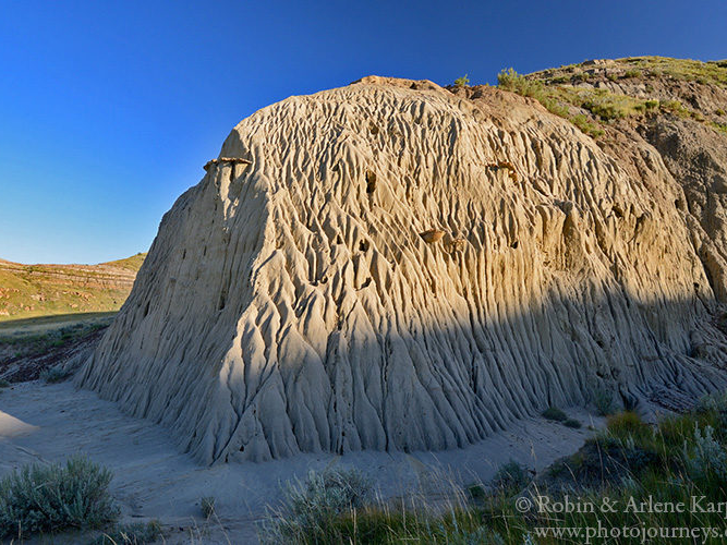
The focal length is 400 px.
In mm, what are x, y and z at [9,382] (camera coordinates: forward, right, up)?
(19156, -17368, -5358)

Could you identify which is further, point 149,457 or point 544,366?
point 544,366

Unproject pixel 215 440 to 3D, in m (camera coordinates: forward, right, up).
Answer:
(9.01, -3.37, -3.81)

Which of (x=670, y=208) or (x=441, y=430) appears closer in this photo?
(x=441, y=430)

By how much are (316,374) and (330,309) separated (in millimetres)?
1880

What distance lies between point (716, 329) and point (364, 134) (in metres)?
17.4

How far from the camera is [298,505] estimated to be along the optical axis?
5705mm

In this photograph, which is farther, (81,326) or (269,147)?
(81,326)

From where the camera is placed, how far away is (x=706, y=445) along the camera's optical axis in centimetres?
417

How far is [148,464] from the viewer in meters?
8.91

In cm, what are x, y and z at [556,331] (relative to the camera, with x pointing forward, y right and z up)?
(1457, 686, -211)

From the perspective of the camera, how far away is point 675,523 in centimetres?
345

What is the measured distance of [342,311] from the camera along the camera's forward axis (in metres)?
11.3

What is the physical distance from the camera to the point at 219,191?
1410cm

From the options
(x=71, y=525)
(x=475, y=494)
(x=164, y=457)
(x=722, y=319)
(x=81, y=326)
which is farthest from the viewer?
(x=81, y=326)

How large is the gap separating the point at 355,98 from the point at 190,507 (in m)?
15.4

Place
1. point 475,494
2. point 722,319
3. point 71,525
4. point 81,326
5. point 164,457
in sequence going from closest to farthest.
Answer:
point 71,525 → point 475,494 → point 164,457 → point 722,319 → point 81,326

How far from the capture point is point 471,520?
398cm

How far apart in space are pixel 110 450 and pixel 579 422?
43.4 feet

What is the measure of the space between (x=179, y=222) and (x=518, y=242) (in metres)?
13.9

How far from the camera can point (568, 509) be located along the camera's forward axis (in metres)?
3.97

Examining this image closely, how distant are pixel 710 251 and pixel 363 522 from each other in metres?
22.8

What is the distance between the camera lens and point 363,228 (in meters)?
12.9
